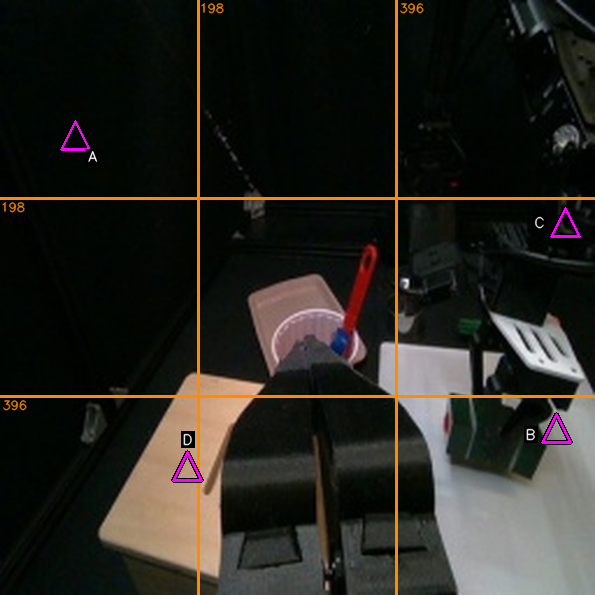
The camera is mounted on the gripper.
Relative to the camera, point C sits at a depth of 10 inches.
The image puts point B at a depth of 15 inches.
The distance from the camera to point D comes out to 11 inches.
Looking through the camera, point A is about 15 inches away.
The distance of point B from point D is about 15 inches.
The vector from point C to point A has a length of 18 inches.
